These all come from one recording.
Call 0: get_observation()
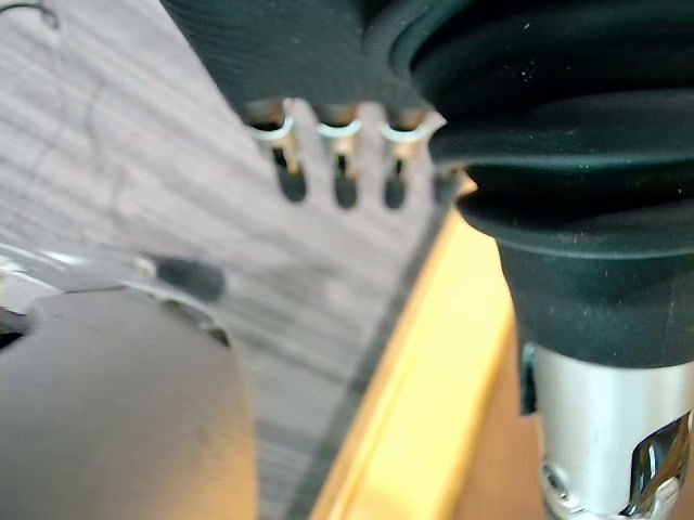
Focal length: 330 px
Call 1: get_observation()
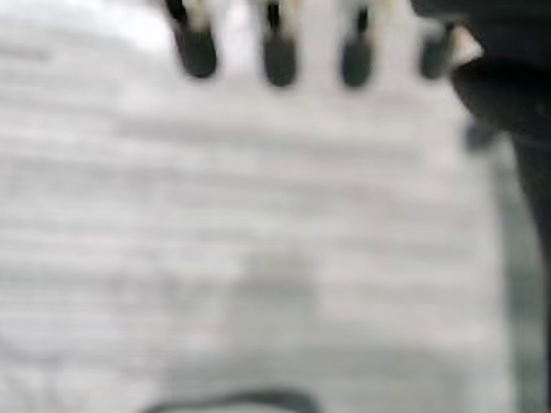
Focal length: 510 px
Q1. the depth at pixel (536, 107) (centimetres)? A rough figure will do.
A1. 6cm

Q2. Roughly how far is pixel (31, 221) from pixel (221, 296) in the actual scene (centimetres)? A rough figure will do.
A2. 22cm

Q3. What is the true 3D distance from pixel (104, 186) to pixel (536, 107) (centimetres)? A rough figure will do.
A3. 58cm

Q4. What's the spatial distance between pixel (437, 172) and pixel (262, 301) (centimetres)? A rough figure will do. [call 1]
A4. 30cm

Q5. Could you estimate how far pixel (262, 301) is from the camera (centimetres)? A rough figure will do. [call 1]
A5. 59cm

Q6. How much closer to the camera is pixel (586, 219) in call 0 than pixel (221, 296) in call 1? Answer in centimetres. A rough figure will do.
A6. 53cm

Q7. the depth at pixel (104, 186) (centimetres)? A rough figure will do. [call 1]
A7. 59cm

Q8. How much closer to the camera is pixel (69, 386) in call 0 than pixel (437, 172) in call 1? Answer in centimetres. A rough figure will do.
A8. 58cm

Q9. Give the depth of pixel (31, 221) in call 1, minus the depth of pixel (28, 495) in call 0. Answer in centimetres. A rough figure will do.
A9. 48cm

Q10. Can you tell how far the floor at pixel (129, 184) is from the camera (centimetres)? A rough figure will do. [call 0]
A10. 51cm

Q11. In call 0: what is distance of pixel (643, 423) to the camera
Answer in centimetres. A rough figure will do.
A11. 7cm

